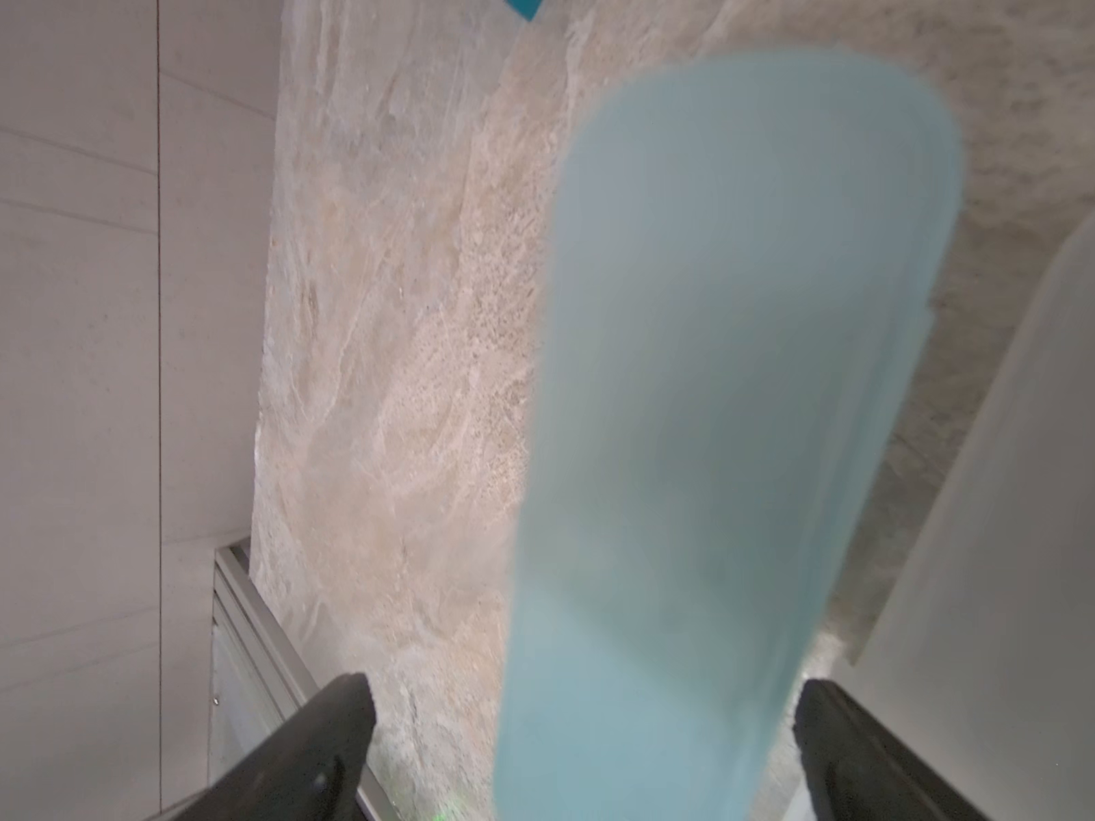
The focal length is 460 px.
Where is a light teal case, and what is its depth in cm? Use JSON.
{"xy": [758, 198], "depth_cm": 11.4}
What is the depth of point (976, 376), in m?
0.091
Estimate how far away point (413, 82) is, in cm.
20.1
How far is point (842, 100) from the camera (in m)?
0.102
